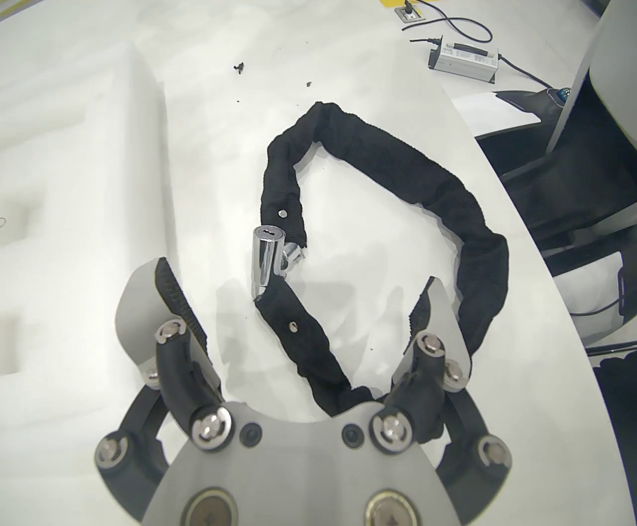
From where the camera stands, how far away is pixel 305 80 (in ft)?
0.741

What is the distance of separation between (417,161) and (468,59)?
4.048 ft

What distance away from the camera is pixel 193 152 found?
204mm

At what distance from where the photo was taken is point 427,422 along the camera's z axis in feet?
0.209

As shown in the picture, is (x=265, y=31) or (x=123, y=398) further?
(x=265, y=31)

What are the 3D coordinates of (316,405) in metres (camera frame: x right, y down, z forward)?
(0.008, 0.088, 0.150)

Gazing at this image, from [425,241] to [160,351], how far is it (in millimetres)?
178

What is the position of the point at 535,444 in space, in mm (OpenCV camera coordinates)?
(152, 116, 139)

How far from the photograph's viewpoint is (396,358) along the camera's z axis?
0.512 ft

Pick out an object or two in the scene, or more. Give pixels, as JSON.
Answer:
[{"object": "black fabric-sleeved chain lock", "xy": [423, 184]}]

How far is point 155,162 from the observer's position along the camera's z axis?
0.611ft

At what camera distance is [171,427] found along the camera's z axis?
14.0cm

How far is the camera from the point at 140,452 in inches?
2.44

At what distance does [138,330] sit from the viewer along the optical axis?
8.0cm

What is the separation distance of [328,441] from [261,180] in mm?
183

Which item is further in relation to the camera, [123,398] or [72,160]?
[72,160]

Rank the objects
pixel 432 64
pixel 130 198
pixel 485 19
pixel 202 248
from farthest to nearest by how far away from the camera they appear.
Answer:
pixel 485 19
pixel 432 64
pixel 202 248
pixel 130 198

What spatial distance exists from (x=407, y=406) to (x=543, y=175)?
0.647 m
